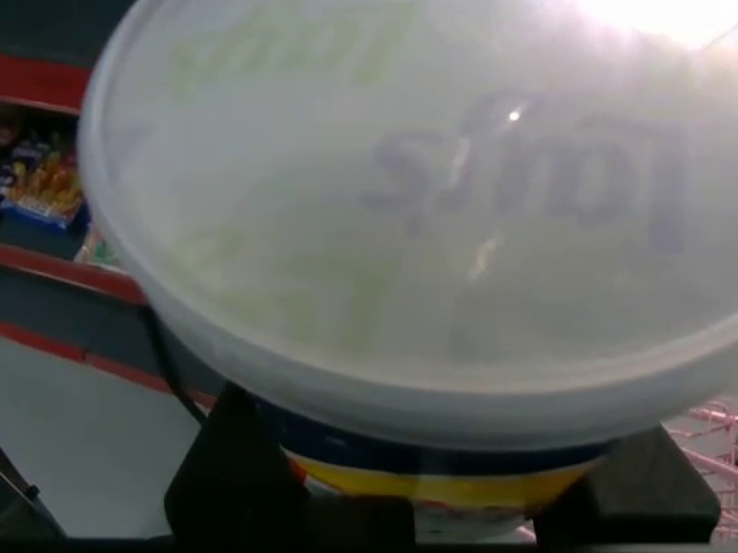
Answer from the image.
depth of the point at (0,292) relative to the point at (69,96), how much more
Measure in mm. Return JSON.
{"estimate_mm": 898}
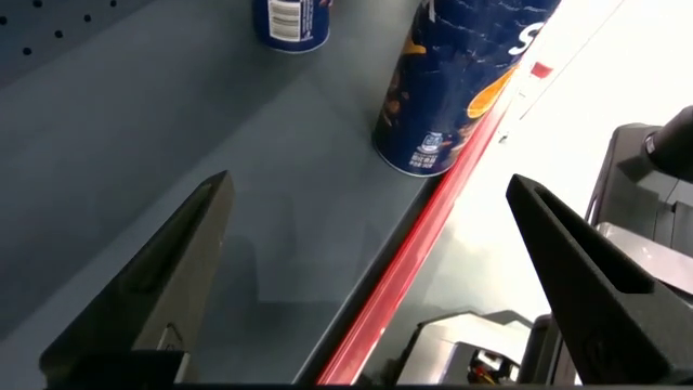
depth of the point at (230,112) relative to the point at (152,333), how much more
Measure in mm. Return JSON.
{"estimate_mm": 195}
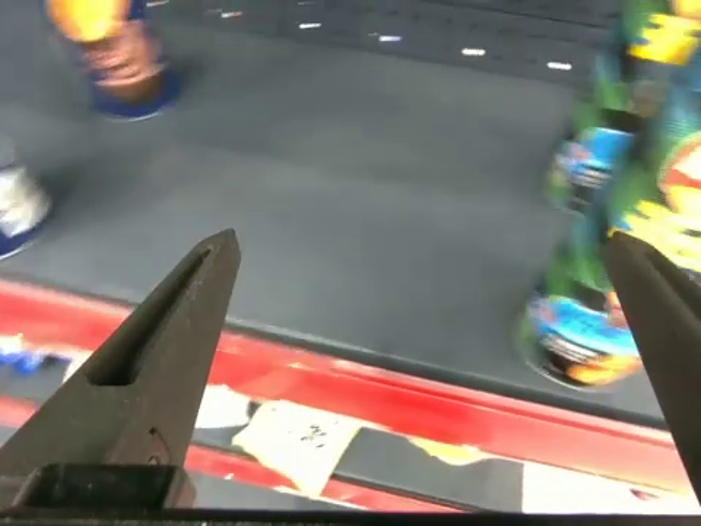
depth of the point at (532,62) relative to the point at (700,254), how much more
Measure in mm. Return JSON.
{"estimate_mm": 255}
